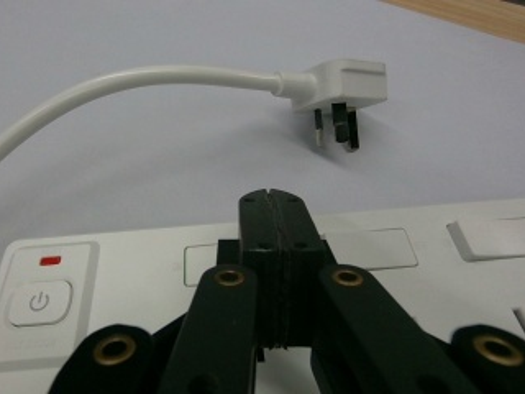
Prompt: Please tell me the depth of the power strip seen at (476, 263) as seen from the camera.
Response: 11.0 cm.

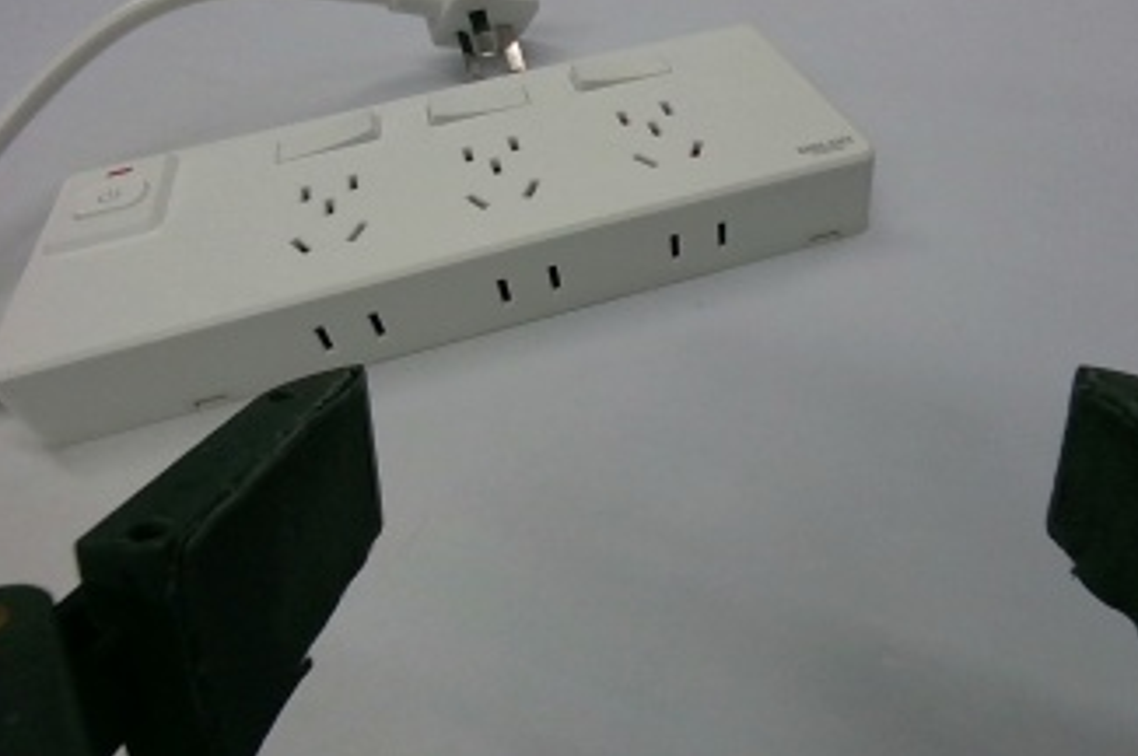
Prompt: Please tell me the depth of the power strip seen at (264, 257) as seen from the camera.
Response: 18.2 cm.

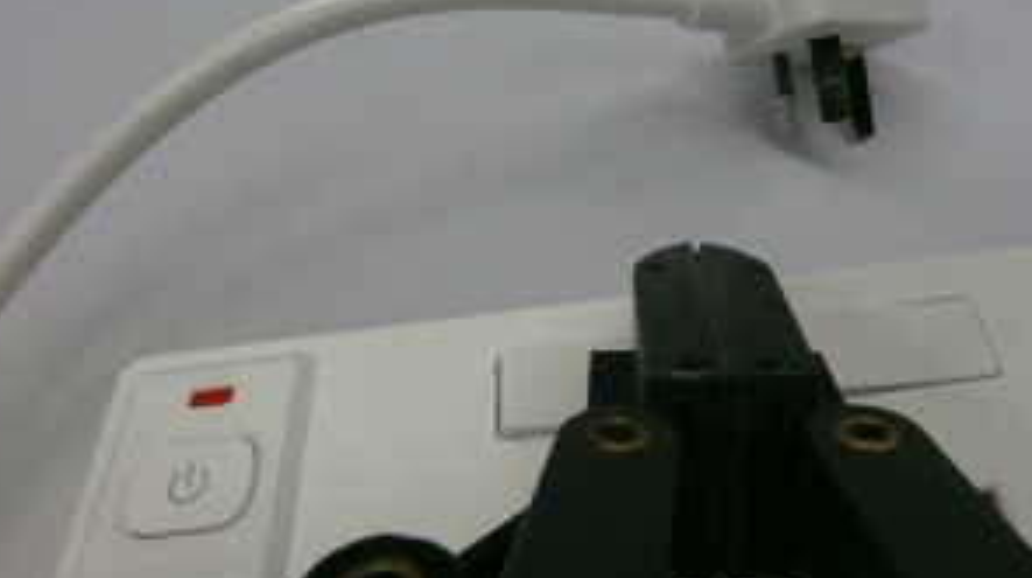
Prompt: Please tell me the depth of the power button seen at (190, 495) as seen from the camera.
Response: 10.5 cm.

